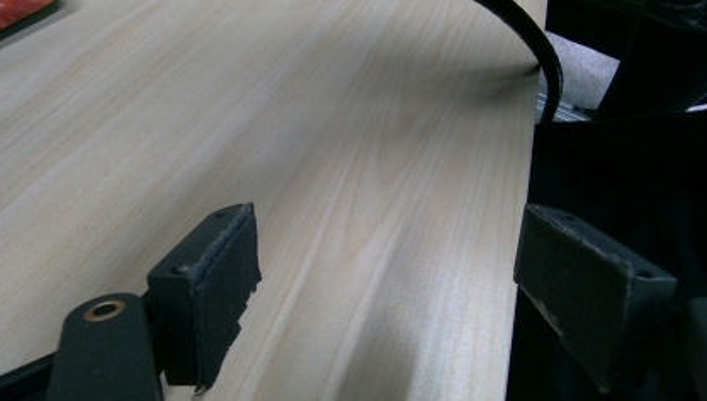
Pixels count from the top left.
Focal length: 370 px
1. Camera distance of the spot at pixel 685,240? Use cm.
22.9 cm
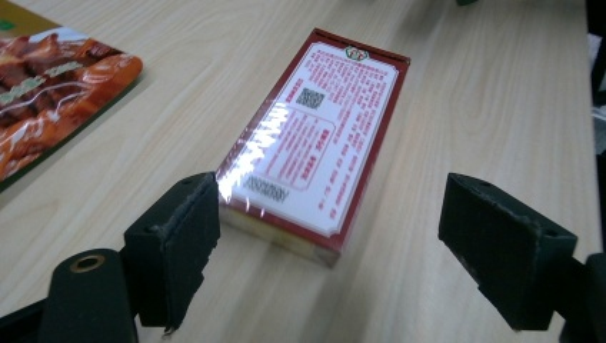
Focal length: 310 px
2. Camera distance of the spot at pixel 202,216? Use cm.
8.2 cm
